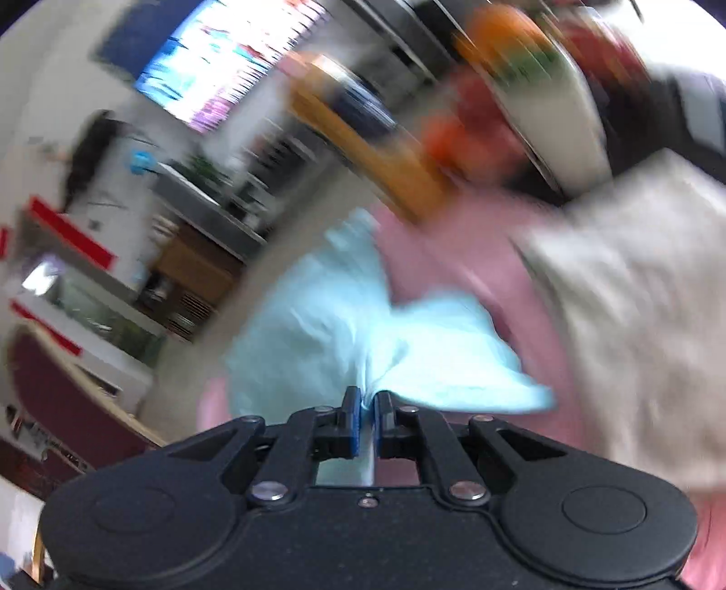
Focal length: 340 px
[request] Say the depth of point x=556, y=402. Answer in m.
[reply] About 0.21 metres.
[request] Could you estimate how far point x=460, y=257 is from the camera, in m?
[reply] About 0.36 metres from the camera.
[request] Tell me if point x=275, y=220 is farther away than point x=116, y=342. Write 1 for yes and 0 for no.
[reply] 0
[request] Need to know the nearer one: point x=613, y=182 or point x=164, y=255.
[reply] Point x=613, y=182 is in front.
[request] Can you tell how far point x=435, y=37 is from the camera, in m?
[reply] It's 1.55 metres away.
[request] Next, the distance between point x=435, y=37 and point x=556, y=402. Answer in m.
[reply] That's roughly 2.25 metres.
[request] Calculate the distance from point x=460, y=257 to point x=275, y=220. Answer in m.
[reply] Looks like 2.04 metres.
